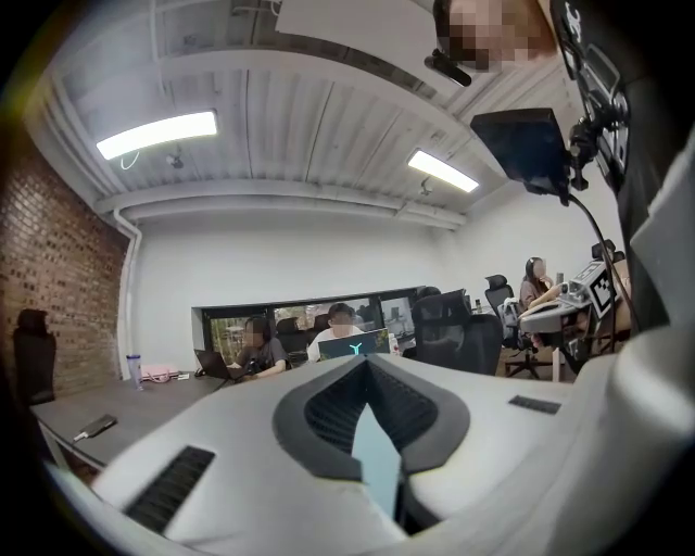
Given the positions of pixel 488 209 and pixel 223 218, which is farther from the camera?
pixel 488 209

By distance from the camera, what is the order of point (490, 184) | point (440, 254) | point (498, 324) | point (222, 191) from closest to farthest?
point (498, 324), point (222, 191), point (490, 184), point (440, 254)

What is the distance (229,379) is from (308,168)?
2.290 meters

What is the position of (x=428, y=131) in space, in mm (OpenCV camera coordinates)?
(877, -1653, 1396)

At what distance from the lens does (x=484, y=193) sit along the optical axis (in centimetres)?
217.8

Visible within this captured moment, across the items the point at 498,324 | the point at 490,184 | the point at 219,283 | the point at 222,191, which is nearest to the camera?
the point at 498,324

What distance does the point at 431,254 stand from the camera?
3.025 metres

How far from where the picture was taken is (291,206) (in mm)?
1712

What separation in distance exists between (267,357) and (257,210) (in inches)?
75.59

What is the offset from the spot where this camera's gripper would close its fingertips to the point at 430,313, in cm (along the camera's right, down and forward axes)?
(39.8, 13.4, 67.1)

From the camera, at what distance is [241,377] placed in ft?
3.126

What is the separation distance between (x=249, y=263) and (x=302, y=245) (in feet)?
2.387

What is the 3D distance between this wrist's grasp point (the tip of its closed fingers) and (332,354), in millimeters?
702

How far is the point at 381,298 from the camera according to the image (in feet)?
8.503

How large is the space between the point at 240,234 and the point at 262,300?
92.9 cm

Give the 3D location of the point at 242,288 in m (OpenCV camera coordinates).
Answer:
(-1.297, 0.137, 1.747)

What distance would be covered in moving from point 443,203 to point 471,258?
1206 mm

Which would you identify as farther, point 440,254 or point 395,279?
point 440,254

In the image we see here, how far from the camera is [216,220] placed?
177.1cm

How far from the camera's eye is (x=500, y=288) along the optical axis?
1.486m

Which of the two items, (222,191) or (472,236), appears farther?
(472,236)

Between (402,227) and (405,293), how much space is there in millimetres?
1228

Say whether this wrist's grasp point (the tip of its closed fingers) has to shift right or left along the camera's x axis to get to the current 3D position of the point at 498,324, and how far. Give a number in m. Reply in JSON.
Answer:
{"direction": "right", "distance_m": 0.566}

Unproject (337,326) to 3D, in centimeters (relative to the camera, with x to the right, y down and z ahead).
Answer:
(-11.1, 39.0, 125.6)

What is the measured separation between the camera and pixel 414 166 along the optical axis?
52.59 inches

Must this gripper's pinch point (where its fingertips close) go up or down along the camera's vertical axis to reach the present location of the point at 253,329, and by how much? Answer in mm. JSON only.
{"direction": "down", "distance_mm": 395}

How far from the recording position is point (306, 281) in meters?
2.079
